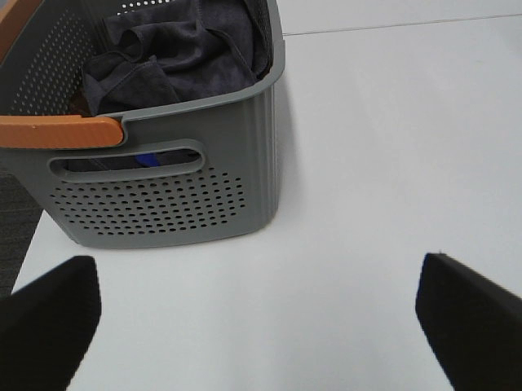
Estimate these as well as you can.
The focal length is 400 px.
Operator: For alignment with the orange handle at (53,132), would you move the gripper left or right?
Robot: left
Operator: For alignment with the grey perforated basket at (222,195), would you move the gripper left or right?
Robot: left
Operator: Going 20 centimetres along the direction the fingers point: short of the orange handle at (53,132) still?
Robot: no
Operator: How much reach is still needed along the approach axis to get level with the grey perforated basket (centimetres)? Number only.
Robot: 23.4
